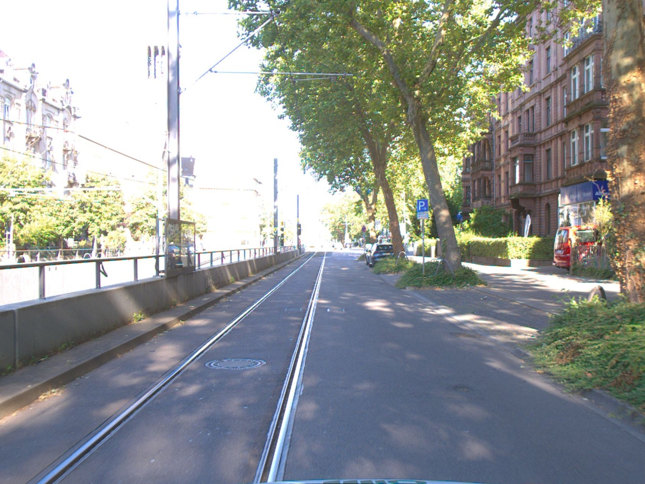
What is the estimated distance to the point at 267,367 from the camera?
803cm

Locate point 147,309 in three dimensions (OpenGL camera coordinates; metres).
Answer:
(-3.26, -1.21, -12.24)

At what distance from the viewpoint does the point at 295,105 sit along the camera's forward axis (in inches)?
1469

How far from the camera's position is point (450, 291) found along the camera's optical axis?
20134 millimetres

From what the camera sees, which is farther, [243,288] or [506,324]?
[243,288]

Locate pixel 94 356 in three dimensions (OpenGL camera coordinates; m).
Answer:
(-2.79, -1.33, -8.04)

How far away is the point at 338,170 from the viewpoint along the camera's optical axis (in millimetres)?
56399

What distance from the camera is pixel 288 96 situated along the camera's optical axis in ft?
120

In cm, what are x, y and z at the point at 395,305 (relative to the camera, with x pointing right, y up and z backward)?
(181, -150, -1606)

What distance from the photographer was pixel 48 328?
797 cm

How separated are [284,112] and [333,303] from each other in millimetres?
26433

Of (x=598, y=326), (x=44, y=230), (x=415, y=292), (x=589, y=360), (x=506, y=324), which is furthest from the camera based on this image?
(x=44, y=230)

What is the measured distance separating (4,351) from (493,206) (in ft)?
153

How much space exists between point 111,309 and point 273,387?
167 inches

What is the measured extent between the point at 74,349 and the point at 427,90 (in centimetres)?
1586

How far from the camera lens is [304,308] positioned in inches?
597

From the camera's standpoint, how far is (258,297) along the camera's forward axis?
18.5 metres

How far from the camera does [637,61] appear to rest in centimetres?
865

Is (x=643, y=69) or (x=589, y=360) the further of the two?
(x=643, y=69)

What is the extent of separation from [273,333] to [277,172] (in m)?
34.8

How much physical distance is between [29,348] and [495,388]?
5.24 meters

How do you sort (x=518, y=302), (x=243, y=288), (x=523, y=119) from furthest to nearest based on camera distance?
(x=523, y=119) → (x=243, y=288) → (x=518, y=302)
